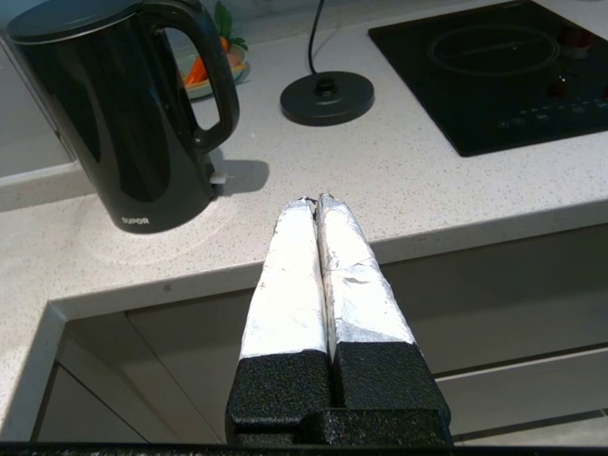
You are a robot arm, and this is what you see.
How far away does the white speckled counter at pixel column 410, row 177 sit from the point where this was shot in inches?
18.4
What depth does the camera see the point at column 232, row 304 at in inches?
18.2
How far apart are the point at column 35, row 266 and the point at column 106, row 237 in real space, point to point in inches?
3.3
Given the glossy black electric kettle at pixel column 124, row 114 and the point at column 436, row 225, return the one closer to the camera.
glossy black electric kettle at pixel column 124, row 114
